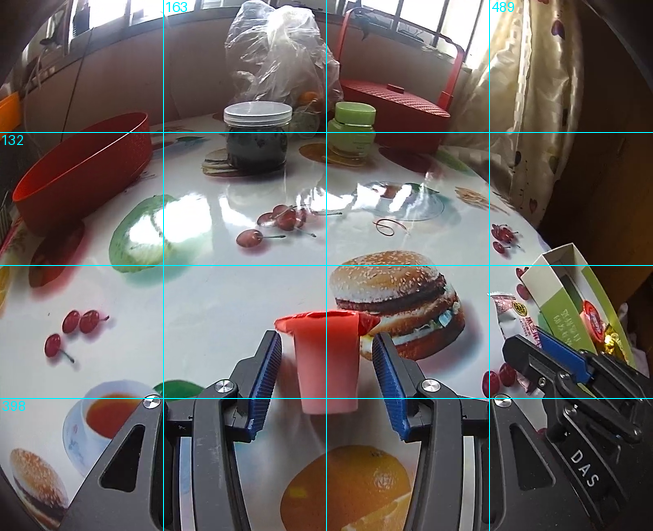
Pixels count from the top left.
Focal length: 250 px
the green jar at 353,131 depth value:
26.0 cm
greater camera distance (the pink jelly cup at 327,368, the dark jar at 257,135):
the dark jar
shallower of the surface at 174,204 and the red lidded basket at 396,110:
the surface at 174,204
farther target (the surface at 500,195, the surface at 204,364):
the surface at 500,195
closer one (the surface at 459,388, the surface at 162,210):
the surface at 459,388
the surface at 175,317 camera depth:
12.6 cm
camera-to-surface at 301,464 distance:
9.1 cm
